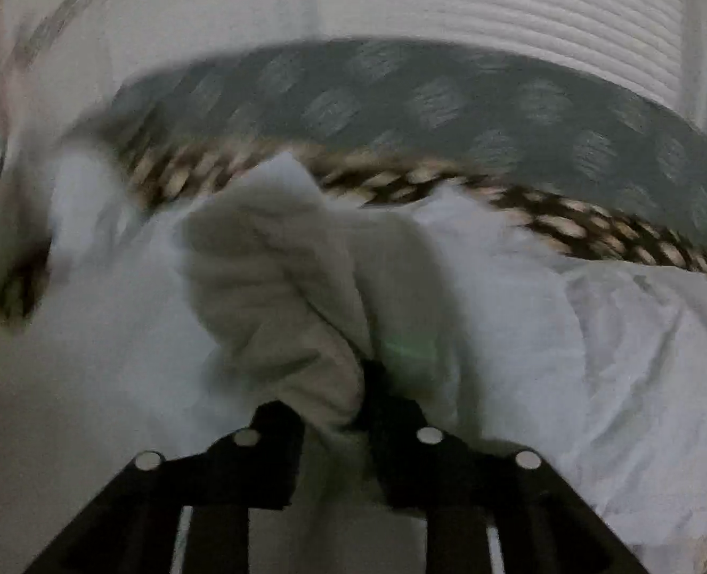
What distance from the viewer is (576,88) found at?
368 millimetres

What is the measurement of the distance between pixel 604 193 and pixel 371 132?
41.3cm

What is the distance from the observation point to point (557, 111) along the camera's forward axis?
1.302 feet

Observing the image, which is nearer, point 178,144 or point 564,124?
point 564,124

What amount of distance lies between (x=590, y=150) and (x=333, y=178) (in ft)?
1.392

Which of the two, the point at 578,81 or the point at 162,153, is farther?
the point at 162,153

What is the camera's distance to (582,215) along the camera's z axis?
1.246ft

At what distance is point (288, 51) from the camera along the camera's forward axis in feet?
1.580

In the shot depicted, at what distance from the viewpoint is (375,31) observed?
60.0 centimetres

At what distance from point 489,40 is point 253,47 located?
1.685 ft

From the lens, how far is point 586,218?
1.226 feet

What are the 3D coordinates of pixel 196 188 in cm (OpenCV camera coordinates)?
(-24.6, -15.8, 46.2)

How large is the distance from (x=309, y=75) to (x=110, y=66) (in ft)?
3.426

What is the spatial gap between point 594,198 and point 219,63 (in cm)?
74.7

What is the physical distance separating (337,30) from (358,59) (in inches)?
11.44

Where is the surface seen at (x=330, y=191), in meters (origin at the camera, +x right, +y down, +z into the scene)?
(-0.030, -0.128, 0.428)

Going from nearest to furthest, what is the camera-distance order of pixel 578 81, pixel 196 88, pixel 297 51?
1. pixel 578 81
2. pixel 297 51
3. pixel 196 88

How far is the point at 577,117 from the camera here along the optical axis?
386mm

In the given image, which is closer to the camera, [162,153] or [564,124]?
[564,124]

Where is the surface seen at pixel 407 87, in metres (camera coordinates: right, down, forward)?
(0.091, -0.323, 0.459)

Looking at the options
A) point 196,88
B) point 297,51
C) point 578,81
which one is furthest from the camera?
point 196,88

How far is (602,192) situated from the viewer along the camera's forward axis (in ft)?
1.355

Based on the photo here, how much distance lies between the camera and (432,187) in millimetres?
422
